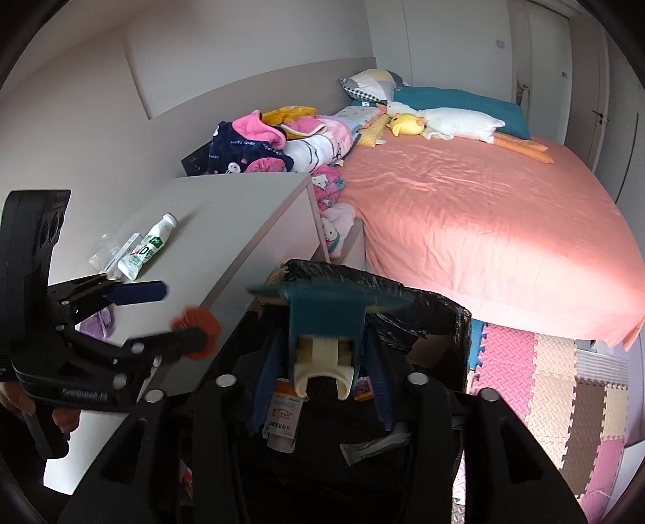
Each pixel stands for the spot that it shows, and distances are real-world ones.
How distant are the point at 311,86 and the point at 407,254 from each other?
1.12 m

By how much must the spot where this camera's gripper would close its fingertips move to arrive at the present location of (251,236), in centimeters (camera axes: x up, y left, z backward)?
(8.8, 10.5, -22.4)

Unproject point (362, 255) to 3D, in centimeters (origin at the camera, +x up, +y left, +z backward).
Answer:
(5.9, -14.6, -90.4)

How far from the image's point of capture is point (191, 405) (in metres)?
0.06

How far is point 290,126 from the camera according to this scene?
79.5 cm

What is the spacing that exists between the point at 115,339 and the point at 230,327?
19.5cm

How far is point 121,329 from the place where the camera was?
278 mm

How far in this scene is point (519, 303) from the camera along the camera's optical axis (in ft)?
2.36

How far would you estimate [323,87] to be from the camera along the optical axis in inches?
49.54

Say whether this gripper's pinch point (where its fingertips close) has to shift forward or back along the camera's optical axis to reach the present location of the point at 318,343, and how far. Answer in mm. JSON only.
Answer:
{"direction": "back", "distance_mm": 23}

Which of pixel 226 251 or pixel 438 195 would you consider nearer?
pixel 226 251

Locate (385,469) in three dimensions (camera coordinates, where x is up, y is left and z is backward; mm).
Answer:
(-343, -110, -317)

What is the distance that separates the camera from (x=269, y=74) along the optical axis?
0.85 meters

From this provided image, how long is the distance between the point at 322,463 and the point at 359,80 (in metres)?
2.06

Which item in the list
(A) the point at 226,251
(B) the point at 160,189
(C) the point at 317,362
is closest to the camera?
(C) the point at 317,362

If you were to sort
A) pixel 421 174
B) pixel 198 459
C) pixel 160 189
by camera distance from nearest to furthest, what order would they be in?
pixel 198 459 < pixel 160 189 < pixel 421 174

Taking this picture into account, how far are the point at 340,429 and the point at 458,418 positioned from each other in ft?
1.35

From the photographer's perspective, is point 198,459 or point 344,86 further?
point 344,86

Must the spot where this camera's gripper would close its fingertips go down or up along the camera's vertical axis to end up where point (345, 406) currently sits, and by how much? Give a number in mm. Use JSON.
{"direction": "down", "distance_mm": 220}

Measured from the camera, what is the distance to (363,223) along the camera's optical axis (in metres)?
0.84

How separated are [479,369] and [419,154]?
1.00m

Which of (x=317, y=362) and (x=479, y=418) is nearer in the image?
(x=479, y=418)

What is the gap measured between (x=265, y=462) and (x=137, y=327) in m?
0.33

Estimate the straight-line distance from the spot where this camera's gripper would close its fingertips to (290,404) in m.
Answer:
0.38

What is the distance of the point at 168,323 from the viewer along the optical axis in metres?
0.27

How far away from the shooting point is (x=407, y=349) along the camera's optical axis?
1.466ft

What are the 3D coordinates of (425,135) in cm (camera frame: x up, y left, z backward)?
(77.4, -58.4, -117.2)
